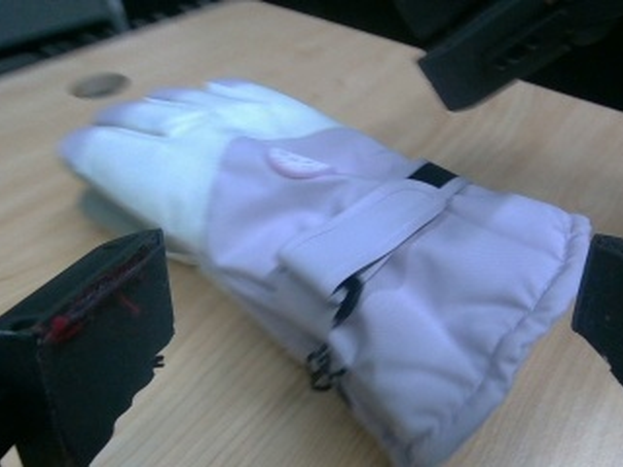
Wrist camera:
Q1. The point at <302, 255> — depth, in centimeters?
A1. 14.3 centimeters.

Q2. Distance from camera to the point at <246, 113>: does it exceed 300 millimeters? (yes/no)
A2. No.

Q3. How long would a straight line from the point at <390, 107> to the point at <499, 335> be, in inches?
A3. 10.3 inches.

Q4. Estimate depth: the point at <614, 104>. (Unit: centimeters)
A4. 35.4 centimeters.

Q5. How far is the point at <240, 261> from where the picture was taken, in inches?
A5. 6.5 inches.

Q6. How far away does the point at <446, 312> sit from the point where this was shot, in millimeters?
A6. 135 millimeters.

